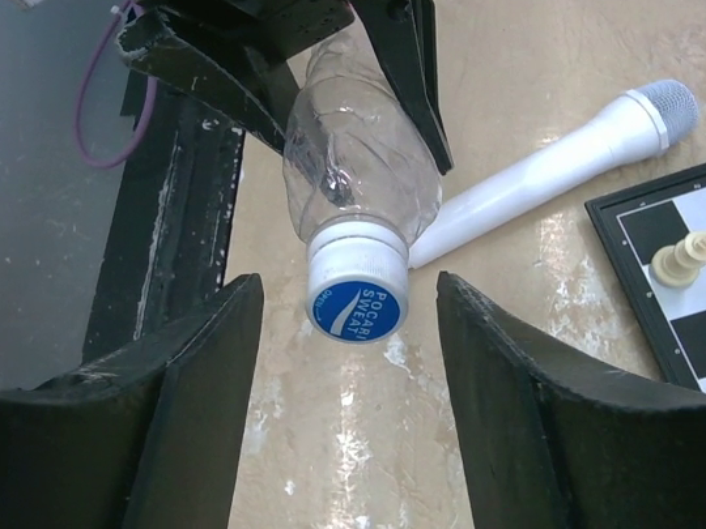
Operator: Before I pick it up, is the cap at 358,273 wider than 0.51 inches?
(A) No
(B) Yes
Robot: B
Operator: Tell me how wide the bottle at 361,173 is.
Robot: 2 inches
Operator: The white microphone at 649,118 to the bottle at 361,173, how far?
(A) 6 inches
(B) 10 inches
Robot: B
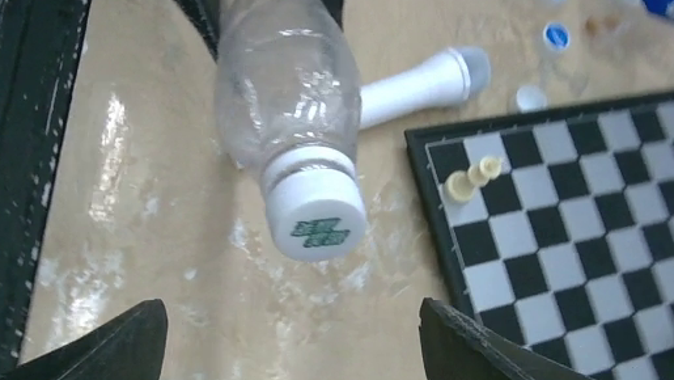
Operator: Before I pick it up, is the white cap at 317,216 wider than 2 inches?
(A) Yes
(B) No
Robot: B
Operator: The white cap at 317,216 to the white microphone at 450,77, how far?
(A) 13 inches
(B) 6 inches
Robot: A
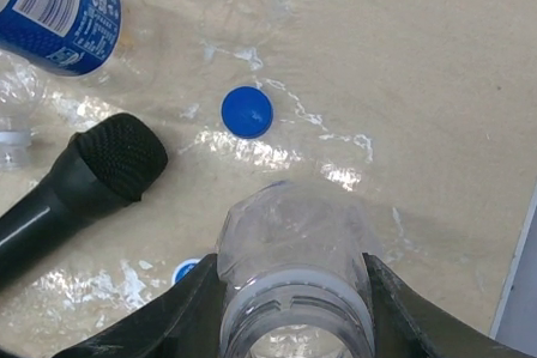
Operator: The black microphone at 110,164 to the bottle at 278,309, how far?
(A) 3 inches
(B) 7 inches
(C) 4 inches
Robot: B
